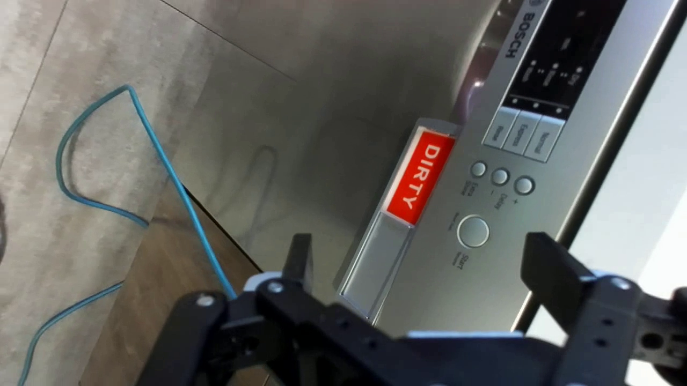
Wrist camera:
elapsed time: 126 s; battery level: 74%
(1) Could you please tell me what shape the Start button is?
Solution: The Start button is round.
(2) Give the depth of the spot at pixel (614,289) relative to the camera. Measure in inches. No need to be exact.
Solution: 4 in
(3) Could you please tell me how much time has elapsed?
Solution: 126 s
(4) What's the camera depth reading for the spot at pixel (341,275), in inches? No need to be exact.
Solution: 14 in
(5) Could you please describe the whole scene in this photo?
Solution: The camera looks down at the front of a silver Bosch appliance with a control panel, buttons and a red sign reading DIRTY. Black gripper parts reach in from the bottom edge. A blue-green cable loops across a greyish floor and past a brown wooden-looking surface on the left.
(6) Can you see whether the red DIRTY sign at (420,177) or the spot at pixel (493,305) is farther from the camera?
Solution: The red DIRTY sign at (420,177)
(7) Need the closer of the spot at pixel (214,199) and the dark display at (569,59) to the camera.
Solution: The dark display at (569,59)
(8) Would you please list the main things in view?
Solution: Silver appliance, control buttons, dark display, red sign, blue-green cable, black gripper
